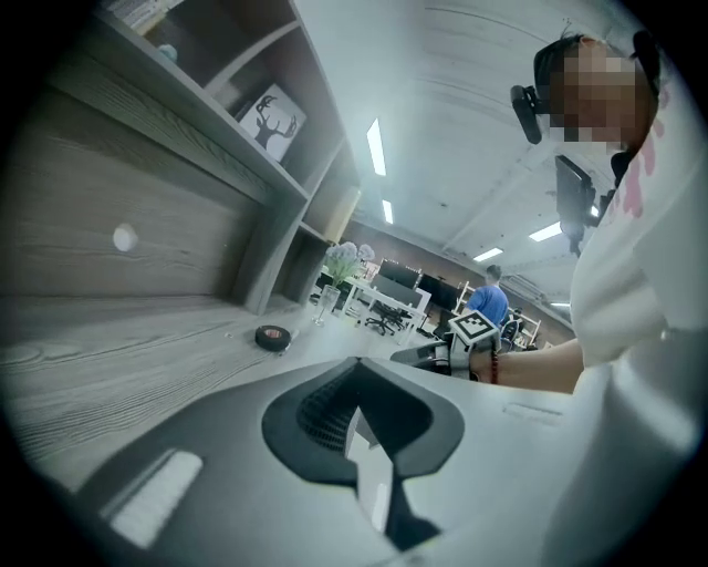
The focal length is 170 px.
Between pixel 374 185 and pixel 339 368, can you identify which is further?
pixel 374 185

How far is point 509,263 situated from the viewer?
3471mm

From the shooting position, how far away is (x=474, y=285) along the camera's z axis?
4415 millimetres

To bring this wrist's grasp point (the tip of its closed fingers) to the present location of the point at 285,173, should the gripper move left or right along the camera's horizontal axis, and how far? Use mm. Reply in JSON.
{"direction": "left", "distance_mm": 146}

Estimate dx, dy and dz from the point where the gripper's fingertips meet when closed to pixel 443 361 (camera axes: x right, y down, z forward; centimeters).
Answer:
(13.5, 8.3, 13.0)

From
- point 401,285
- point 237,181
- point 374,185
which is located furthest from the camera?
point 374,185

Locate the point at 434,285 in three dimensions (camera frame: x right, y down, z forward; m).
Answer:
(2.152, 0.181, 4.353)

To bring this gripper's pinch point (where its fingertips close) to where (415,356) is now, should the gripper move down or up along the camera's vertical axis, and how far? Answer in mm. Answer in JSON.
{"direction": "down", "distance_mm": 81}

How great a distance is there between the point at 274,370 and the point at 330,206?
1.818 ft

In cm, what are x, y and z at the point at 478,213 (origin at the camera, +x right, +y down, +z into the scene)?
(222.3, -118.9, 252.9)

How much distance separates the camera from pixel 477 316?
260mm

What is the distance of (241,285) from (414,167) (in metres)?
2.953

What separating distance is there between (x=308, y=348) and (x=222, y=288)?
0.295 meters

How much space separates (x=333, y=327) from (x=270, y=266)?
31.4 cm

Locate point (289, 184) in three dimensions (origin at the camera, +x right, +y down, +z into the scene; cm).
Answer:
(-14.5, -20.5, 32.3)

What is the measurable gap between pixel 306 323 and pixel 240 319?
211 millimetres

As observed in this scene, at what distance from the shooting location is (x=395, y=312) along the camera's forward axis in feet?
11.449

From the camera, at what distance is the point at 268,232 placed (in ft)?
1.351

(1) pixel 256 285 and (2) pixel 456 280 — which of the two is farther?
(2) pixel 456 280

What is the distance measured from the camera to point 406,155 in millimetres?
2173

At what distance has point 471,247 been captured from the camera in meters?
3.907

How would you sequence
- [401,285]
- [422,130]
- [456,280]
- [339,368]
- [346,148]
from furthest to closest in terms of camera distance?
[456,280]
[401,285]
[422,130]
[346,148]
[339,368]

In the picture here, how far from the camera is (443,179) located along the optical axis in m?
2.305

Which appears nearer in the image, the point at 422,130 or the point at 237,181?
the point at 237,181

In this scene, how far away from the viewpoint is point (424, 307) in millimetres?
2456

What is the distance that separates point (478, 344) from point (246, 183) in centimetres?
56.7

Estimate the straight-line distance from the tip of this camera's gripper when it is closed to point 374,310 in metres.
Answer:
3.838
